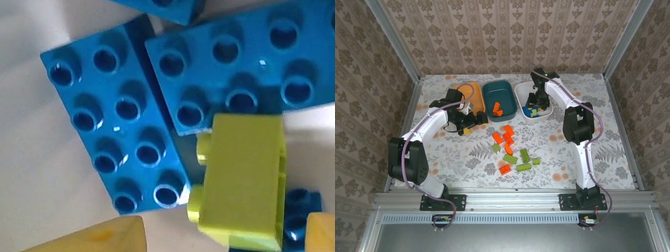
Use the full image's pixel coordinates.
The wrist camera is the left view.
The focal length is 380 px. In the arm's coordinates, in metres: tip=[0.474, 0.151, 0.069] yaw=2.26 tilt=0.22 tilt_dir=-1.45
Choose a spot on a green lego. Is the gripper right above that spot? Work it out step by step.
Green lego: at (241, 179)
Going straight down, the gripper lands at: (230, 215)
Error right in the picture ≈ 0.002 m
Error up in the picture ≈ 0.006 m
Picture right, in the arm's axes = (cos(yaw), sin(yaw)) = (cos(2.26), sin(2.26)) = (-0.636, 0.772)
Picture up, in the arm's axes = (-sin(yaw), cos(yaw)) = (-0.772, -0.636)
Move = error right × picture right + error up × picture up = 0.002 × (-0.636, 0.772) + 0.006 × (-0.772, -0.636) = (-0.006, -0.002) m
New position = tip + move = (0.474, 0.151) + (-0.006, -0.002) = (0.468, 0.149) m
Distance to move = √((-0.006)² + (-0.002)²) = 0.006 m
Lined up (within 0.02 m)? 0.006 < 0.02, so yes
